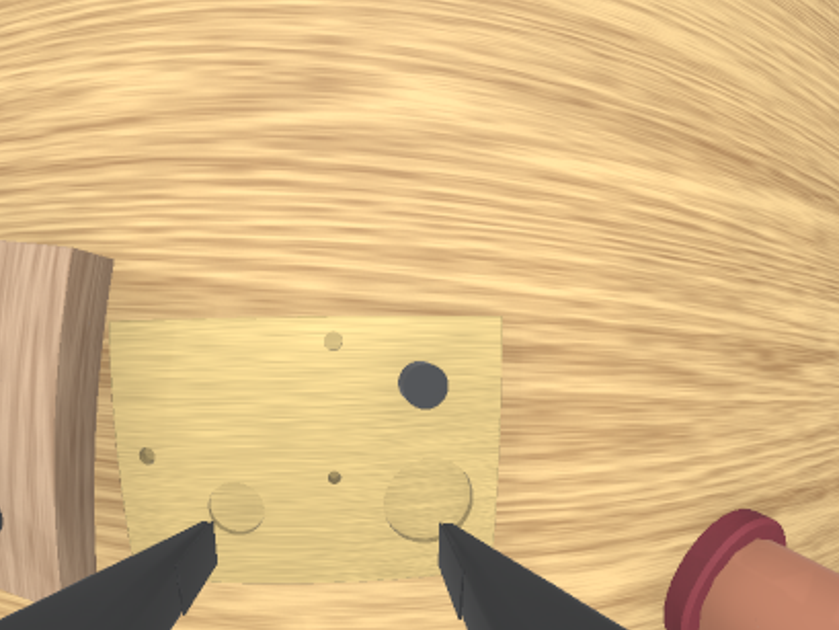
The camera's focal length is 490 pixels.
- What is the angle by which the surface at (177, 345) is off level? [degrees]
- 0°
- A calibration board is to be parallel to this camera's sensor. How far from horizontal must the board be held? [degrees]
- 12°
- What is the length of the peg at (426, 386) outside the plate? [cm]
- 1 cm
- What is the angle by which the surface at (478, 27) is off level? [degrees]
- 0°
